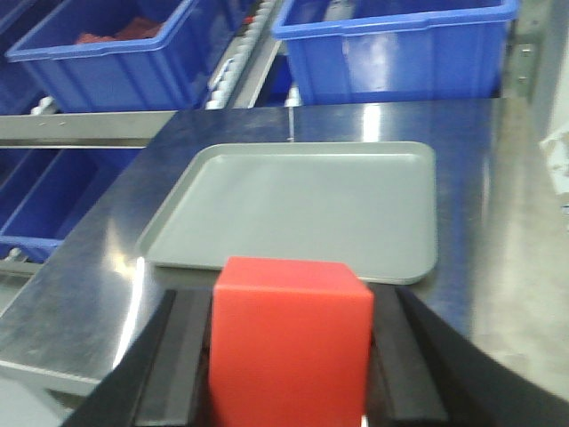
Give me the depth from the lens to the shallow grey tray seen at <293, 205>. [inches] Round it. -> 22 inches
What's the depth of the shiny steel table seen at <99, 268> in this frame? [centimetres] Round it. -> 55 centimetres
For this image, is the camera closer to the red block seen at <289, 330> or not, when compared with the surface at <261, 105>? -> yes
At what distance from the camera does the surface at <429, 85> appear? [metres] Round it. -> 0.69 metres
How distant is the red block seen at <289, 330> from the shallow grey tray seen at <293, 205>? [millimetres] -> 466 millimetres
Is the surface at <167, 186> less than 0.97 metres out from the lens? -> yes
